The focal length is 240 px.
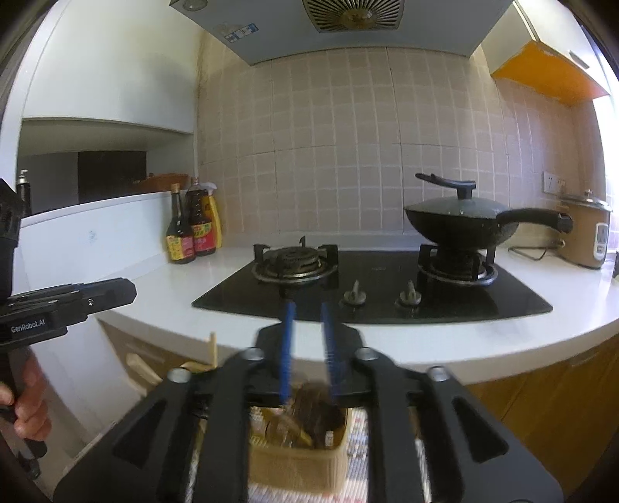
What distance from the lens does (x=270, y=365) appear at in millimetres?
75

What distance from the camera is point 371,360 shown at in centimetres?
7.3

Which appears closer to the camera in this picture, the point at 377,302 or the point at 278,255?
the point at 377,302

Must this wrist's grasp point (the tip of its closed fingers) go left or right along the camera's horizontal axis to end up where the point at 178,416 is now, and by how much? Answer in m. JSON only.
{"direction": "left", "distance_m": 0.037}

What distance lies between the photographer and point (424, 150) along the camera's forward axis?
0.678 m

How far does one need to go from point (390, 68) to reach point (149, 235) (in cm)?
100.3

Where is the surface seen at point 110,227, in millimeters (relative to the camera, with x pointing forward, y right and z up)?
(499, -560, 70)

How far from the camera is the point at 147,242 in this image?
2.128 feet

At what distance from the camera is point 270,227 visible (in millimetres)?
876

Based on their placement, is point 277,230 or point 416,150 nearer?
point 416,150

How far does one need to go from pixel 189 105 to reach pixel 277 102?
383mm

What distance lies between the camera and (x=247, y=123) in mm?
786

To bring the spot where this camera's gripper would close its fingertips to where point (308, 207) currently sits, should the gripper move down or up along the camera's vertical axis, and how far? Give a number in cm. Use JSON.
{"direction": "up", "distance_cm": 19.3}

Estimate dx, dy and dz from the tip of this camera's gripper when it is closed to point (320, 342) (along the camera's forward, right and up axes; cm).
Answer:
(17.8, 1.4, -8.5)

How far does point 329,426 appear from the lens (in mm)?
150

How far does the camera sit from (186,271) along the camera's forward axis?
63.6 cm

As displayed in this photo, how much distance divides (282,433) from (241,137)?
908 mm

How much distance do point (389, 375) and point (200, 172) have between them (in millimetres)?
1015

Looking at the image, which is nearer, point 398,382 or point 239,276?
point 398,382

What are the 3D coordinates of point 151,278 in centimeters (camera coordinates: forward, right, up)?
(59.0, -46.6, -7.5)

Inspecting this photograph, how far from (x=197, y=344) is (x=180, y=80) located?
3.147ft

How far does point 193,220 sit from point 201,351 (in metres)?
0.558

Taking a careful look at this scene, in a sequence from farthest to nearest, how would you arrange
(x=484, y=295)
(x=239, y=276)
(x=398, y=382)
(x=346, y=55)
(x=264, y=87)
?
1. (x=264, y=87)
2. (x=346, y=55)
3. (x=239, y=276)
4. (x=484, y=295)
5. (x=398, y=382)

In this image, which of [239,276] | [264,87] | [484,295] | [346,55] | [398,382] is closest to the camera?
[398,382]

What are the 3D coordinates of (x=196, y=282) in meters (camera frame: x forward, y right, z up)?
(0.551, -0.284, -0.075)

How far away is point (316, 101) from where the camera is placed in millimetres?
713

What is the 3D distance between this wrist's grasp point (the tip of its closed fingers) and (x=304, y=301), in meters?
0.299
